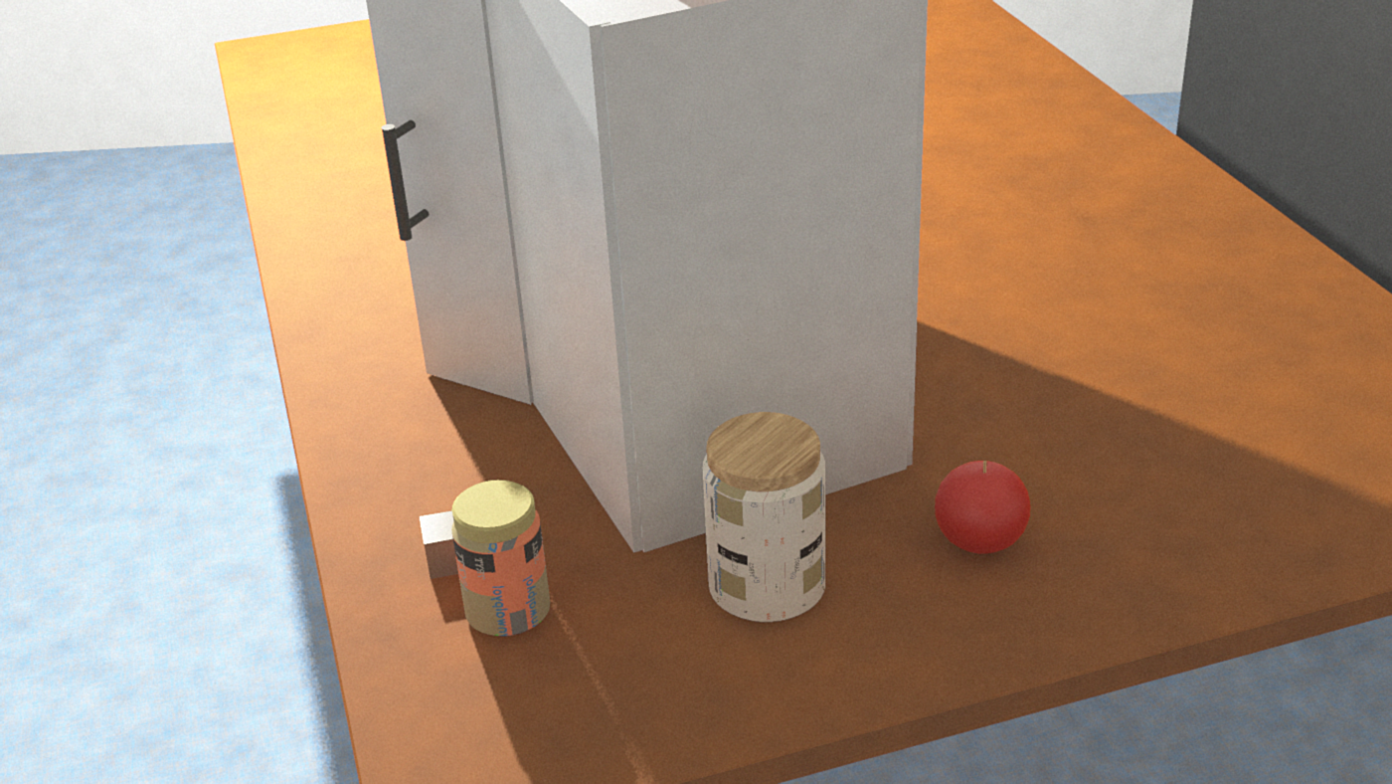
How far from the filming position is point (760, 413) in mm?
1230

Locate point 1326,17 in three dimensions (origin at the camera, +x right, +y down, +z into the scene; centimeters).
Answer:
(91.8, -54.5, 240.1)

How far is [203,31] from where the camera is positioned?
12.490 ft

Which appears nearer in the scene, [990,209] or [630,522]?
[630,522]

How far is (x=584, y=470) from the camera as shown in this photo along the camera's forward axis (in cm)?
139.7

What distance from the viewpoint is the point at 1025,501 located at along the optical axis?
1271mm

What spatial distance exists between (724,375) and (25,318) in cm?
246.0

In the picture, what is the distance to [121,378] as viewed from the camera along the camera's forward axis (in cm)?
310.1

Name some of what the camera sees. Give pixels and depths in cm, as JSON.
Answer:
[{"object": "jar", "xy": [500, 558], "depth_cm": 119.4}]

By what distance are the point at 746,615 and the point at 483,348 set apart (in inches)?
15.75

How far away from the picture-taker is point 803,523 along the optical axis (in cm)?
119.5

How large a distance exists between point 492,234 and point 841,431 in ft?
1.127

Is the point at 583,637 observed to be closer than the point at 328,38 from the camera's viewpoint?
Yes

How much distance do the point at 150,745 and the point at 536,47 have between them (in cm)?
147.8

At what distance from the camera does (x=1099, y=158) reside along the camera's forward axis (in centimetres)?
186.3

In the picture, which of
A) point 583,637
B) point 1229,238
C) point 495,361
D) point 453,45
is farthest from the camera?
point 1229,238

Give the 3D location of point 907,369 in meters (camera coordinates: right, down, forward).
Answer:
(0.171, -0.018, 1.338)

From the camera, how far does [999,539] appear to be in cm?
126.5
